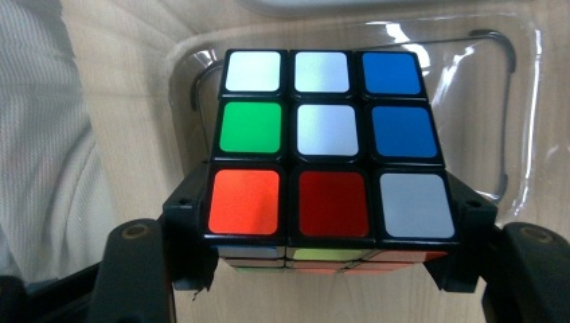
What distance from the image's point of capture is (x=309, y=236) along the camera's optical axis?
65 mm

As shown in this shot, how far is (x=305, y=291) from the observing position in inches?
7.27

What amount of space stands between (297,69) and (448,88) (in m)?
0.110

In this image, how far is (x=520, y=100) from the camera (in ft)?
0.525

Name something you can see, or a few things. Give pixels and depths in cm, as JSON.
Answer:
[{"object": "scrambled puzzle cube", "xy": [326, 144], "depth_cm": 7.5}]

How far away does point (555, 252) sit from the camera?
61 millimetres

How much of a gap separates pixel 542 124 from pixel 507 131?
0.066ft

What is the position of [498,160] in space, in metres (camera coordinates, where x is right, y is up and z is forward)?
(0.124, 0.000, 0.169)

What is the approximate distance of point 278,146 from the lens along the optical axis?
0.247 ft

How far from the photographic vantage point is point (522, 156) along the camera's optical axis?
169 millimetres

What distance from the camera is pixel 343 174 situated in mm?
72

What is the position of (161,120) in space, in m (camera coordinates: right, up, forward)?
(-0.065, 0.022, 0.156)

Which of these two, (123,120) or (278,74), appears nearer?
(278,74)

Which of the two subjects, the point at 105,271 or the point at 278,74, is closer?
the point at 105,271

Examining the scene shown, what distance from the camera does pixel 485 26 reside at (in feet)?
0.490

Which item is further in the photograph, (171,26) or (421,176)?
(171,26)

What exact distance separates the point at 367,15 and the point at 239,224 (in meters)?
0.129
